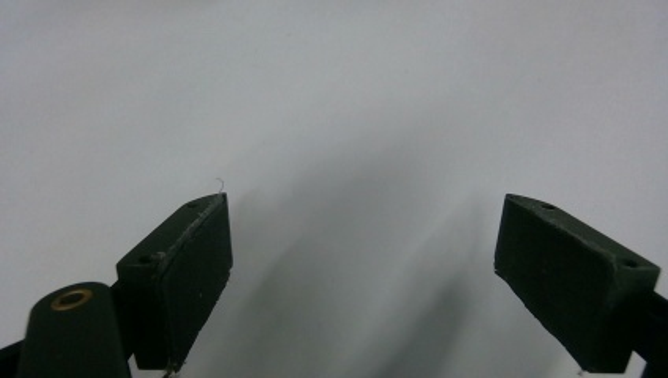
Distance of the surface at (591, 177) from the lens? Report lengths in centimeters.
13.8 centimeters

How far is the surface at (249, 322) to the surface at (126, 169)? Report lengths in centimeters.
8.4 centimeters

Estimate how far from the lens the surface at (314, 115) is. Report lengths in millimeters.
154 millimeters

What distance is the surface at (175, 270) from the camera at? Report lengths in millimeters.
68 millimeters

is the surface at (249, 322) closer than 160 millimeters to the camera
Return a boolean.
True

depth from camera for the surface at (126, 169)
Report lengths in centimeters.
14.5 centimeters

